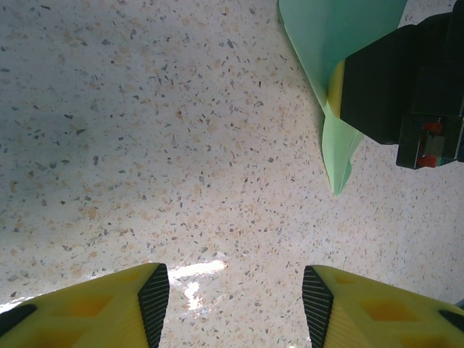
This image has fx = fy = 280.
Q: For the green paper at (328, 30), give the up-or-down offset from the gripper's boresight in the wrist image. (Unit: millimetres) A rough figure will do. Format: JSON Positive means up.
A: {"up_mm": 73}
Q: How far does the arm still need to advance before the fingertips are even with the green paper at (328, 30), in millimetres? A rough figure will do. Format: JSON
A: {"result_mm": 160}
Q: What's the sideways correction so the jaws line up with the green paper at (328, 30), in millimetres? A rough figure will do. Format: JSON Count right as positive.
A: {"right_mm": 65}
